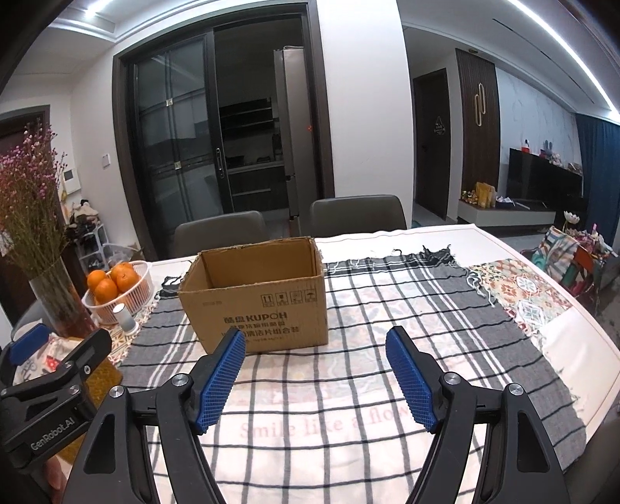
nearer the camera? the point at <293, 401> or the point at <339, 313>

the point at <293, 401>

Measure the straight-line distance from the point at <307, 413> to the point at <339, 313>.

approx. 9.1 inches

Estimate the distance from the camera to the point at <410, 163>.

approx. 60.5 inches

